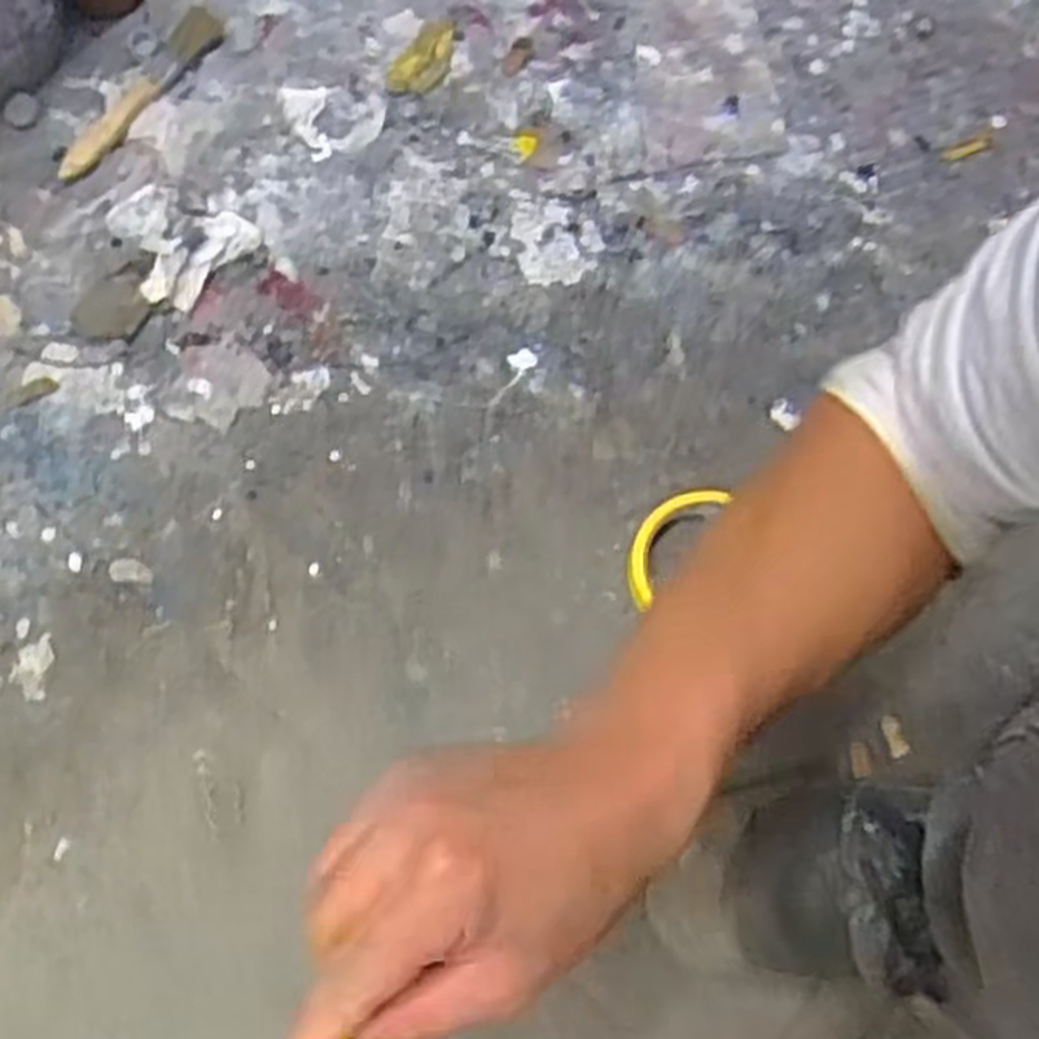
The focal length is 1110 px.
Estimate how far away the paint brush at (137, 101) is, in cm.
74.2
